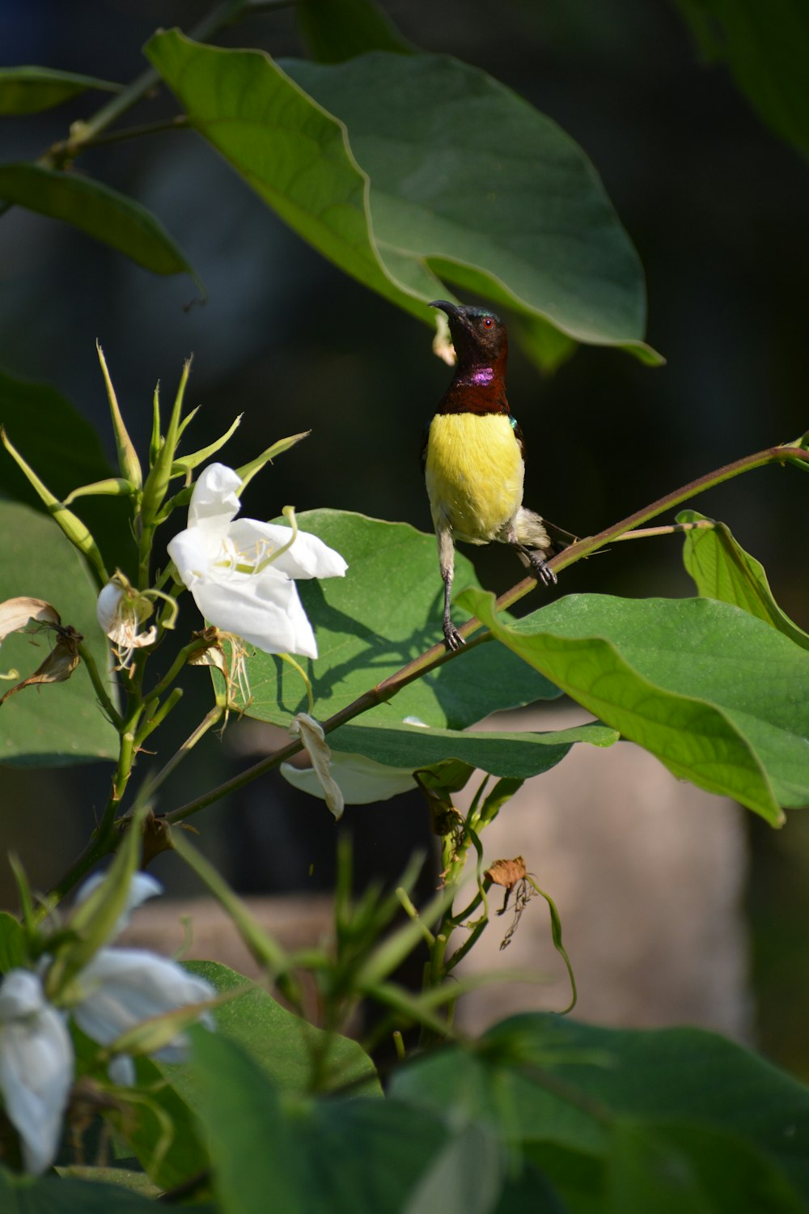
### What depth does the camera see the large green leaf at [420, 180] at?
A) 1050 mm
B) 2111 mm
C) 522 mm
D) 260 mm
C

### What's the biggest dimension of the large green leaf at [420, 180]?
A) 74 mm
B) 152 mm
B

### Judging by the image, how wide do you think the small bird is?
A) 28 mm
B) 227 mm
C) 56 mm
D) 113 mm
A

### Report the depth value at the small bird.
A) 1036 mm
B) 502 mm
B

